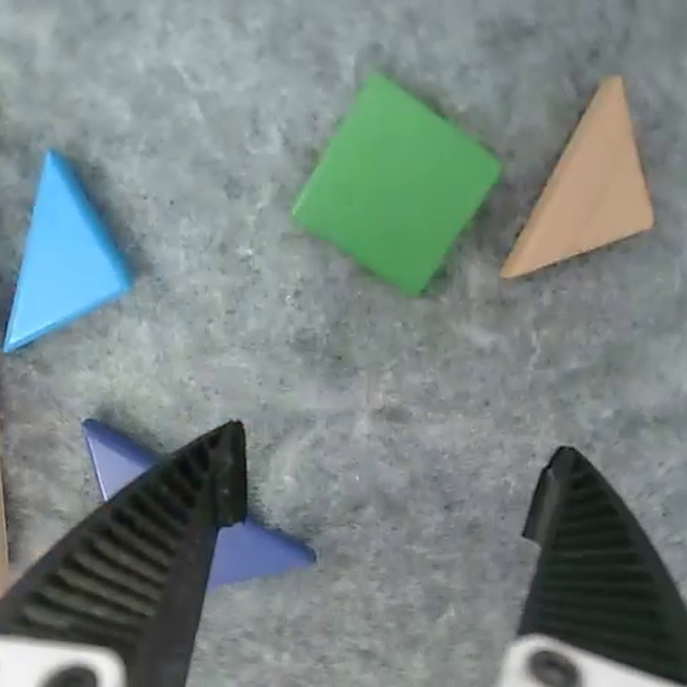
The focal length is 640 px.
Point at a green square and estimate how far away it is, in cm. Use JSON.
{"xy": [395, 182], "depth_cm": 14.9}
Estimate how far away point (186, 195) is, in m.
0.156
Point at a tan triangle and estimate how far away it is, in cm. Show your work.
Position in the image: (586, 185)
Edges: (553, 172), (652, 224)
Span in pixels = √((652 - 553)² + (224 - 172)²) = 112 px
Actual span ≈ 2.7 cm
Distance = focal length · actual span / span in pixels = 640 · 2.7 / 112 = 15.4 cm
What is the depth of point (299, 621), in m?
0.182
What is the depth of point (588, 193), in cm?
15.3
